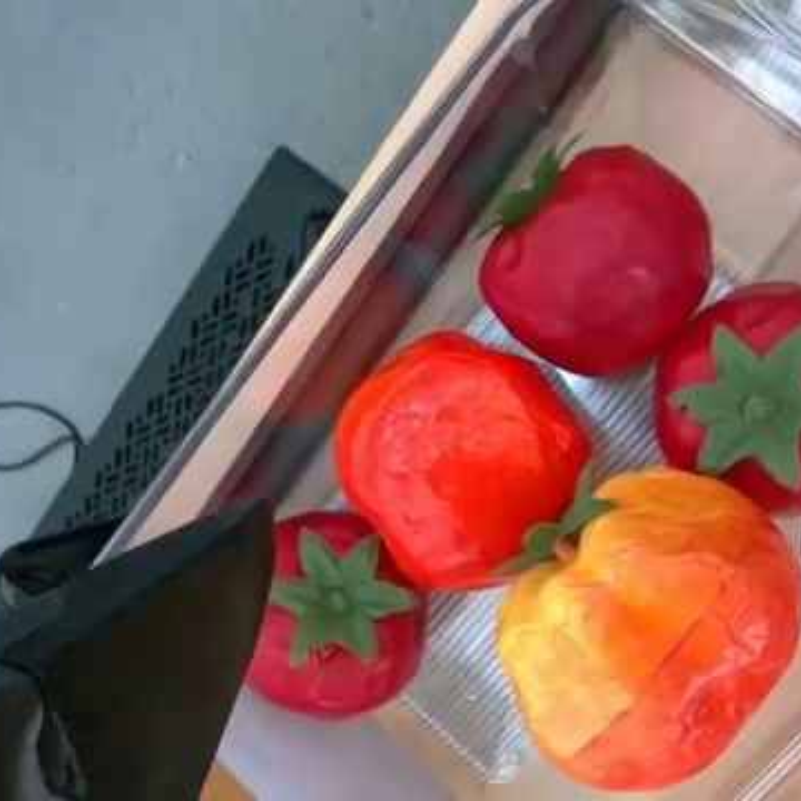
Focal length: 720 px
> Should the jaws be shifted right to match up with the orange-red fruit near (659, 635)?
yep
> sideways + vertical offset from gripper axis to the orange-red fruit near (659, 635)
right by 3.0 cm, then down by 4.4 cm
